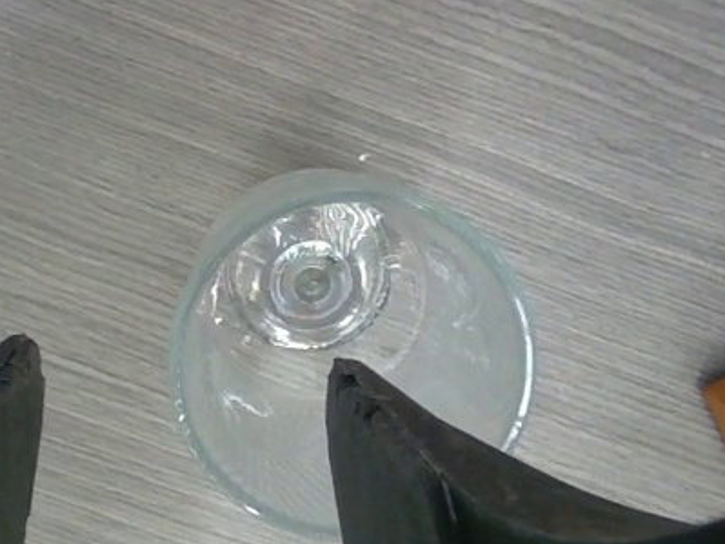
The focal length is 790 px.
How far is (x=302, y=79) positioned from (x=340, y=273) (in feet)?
0.203

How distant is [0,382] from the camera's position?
111mm

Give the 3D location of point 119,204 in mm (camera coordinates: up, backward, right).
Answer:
(22, -243, -78)

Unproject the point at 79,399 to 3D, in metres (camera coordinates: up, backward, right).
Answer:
(-0.043, -0.252, -0.095)

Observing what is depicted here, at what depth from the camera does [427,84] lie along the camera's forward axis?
251 millimetres

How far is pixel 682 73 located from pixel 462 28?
0.223ft

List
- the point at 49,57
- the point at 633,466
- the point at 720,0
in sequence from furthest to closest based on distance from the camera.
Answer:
the point at 633,466
the point at 720,0
the point at 49,57

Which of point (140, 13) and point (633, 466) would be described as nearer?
point (140, 13)

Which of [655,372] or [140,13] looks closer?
[140,13]

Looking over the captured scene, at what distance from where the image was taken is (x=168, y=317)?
251 mm

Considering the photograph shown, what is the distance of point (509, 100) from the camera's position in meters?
0.255

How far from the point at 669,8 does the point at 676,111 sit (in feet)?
0.101

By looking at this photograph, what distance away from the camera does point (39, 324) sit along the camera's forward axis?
24.6cm

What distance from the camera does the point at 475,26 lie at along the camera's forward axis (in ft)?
0.820

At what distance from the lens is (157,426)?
0.257 m

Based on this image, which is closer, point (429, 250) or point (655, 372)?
point (429, 250)

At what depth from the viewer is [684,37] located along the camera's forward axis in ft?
0.851

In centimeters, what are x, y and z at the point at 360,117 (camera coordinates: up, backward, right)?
(4.8, -24.9, -0.2)

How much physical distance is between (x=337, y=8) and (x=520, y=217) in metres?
0.087

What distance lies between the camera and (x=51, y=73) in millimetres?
233

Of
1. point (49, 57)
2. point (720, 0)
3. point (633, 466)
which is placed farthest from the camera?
point (633, 466)

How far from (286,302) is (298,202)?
32 millimetres

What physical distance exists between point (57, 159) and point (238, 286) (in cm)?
7.1
